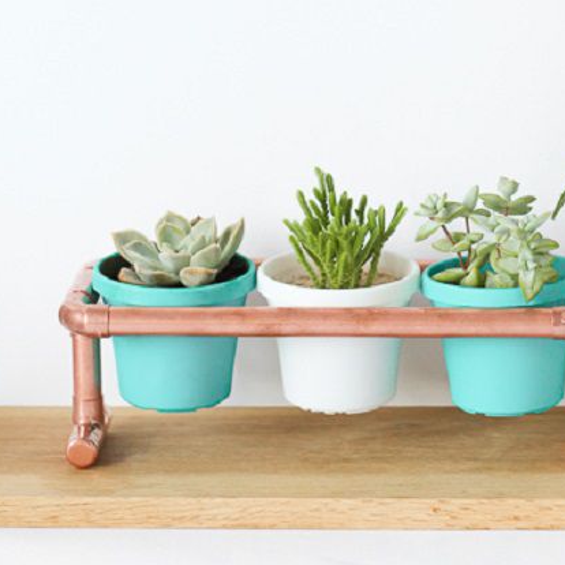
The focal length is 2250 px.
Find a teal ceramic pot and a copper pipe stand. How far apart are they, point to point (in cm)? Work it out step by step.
Teal ceramic pot: pixel (175, 354), depth ≈ 126.6 cm
Copper pipe stand: pixel (341, 324), depth ≈ 124.4 cm
Offset in the image plane ≈ 9.7 cm
Depth offset = 126.6 - 124.4 = 2.2 cm
Total distance = sqrt(offset in the image plane^2 + depth offset^2) = sqrt(9.7^2 + 2.2^2) = 9.9 cm
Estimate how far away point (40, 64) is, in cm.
134.7
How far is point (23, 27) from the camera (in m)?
1.345
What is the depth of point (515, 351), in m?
1.266
